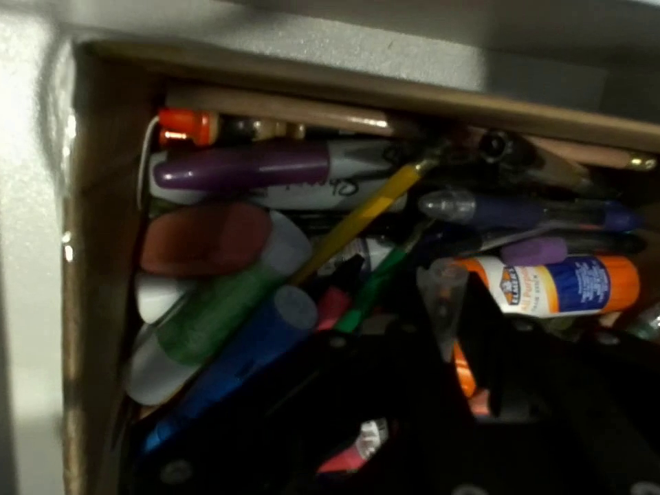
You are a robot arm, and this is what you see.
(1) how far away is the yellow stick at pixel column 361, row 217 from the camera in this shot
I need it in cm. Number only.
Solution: 15.9
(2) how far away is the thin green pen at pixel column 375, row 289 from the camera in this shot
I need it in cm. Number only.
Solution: 16.1
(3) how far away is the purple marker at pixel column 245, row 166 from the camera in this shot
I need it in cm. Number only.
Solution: 14.7
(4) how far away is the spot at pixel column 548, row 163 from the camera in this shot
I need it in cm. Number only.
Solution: 17.1
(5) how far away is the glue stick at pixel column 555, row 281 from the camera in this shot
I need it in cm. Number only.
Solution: 19.7
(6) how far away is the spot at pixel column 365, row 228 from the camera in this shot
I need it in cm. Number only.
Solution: 16.7
